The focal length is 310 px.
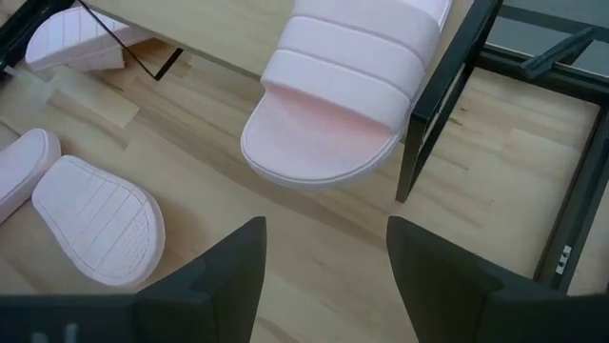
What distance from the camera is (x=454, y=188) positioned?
0.342m

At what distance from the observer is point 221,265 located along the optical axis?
0.069 m

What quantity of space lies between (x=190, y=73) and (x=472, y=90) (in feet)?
1.304

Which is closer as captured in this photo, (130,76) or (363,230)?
(363,230)

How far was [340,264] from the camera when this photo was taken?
0.338 meters

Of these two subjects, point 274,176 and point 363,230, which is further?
point 363,230

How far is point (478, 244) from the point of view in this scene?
31.8cm

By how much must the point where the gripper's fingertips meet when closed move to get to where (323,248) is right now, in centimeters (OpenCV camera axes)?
(1.2, 6.5, 23.9)

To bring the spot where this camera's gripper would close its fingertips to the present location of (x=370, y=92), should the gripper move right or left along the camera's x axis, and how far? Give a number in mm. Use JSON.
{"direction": "right", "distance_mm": 28}

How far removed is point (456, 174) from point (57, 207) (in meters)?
0.471

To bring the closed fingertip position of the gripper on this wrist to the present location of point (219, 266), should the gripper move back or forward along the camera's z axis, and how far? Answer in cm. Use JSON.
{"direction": "back", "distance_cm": 4.0}

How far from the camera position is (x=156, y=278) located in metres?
0.374

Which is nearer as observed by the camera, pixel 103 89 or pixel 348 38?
pixel 348 38

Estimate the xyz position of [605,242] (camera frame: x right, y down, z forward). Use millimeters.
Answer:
(291, 66, 295)

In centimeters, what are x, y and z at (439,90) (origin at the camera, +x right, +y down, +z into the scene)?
(8.0, -4.8, 18.0)

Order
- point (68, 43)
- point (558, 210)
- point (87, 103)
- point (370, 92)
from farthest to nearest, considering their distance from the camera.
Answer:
point (87, 103) > point (68, 43) > point (558, 210) > point (370, 92)

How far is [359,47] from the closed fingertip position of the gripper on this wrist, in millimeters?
117

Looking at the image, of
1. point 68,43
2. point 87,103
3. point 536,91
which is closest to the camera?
point 536,91

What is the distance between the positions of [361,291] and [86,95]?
521mm

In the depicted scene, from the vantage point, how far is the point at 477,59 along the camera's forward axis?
379mm

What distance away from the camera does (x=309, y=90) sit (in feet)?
0.603

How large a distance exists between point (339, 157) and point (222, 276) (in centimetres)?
13.1

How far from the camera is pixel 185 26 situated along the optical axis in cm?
30.1

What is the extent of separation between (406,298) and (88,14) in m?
0.599

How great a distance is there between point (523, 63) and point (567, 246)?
20.5cm

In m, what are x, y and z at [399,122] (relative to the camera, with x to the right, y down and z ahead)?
(0.055, -0.030, 0.178)

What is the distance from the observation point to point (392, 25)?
0.175 metres
